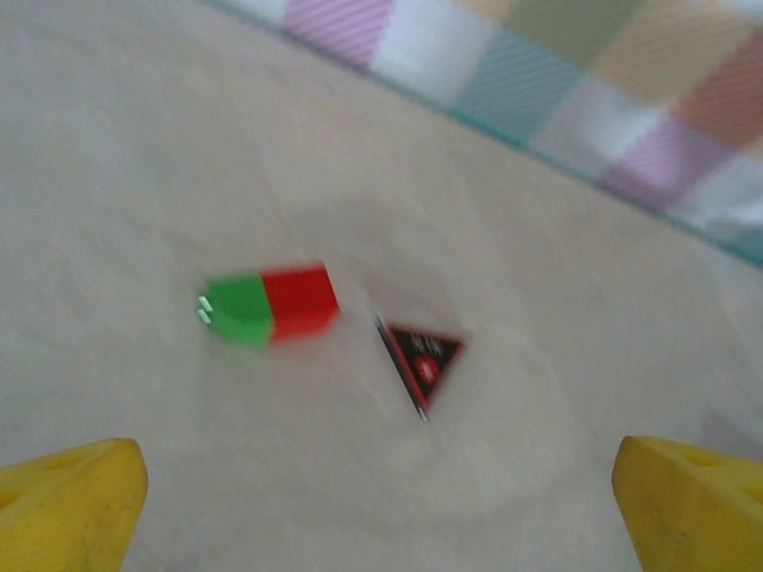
**If you numbered the red-and-green block at 268,305 and the small dark-red triangle at 423,358 from right to left, which would get number 1: the small dark-red triangle at 423,358 or the red-and-green block at 268,305?**
the small dark-red triangle

**In a mirror-image copy of this photo, is the red-and-green block at 268,305 to the right or left of the small dark-red triangle at 423,358?**
right

